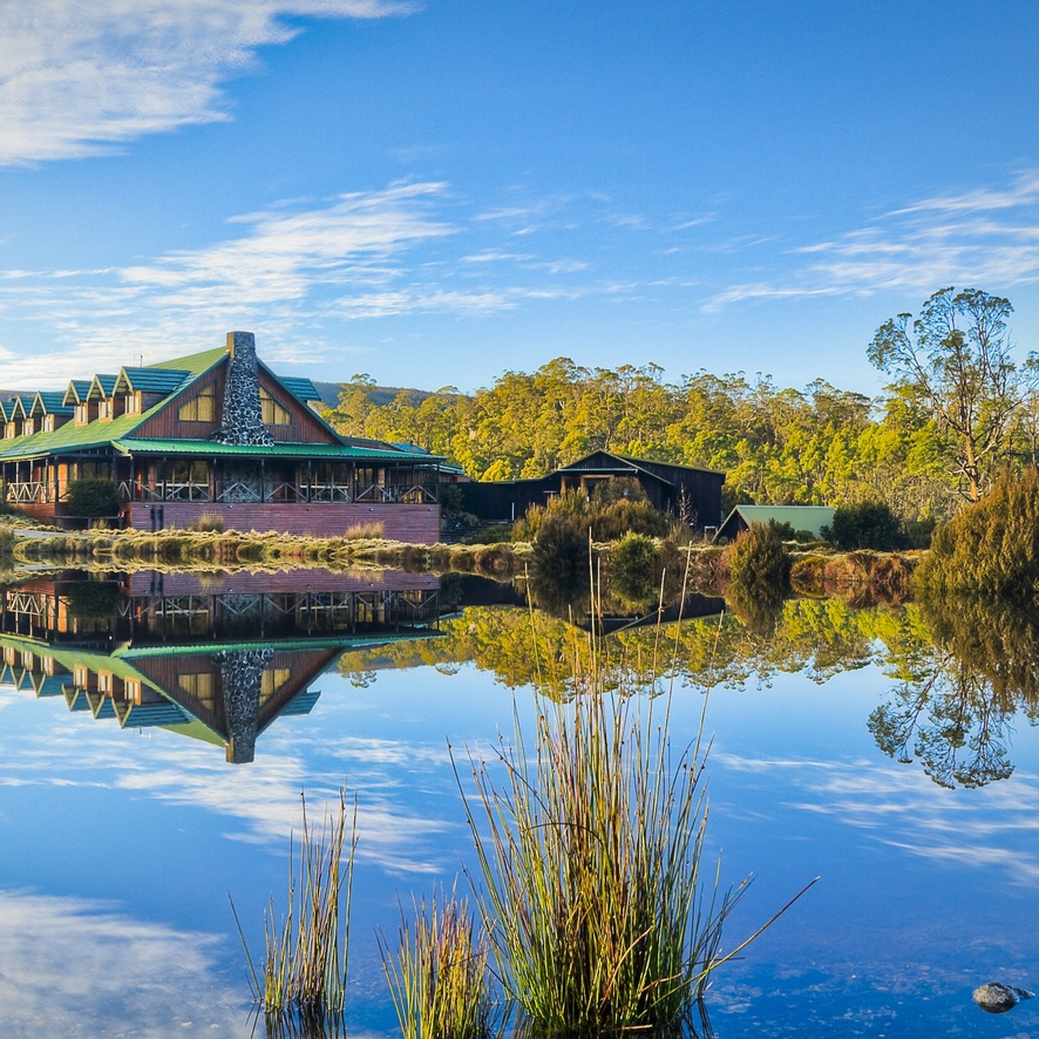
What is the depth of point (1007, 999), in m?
3.78
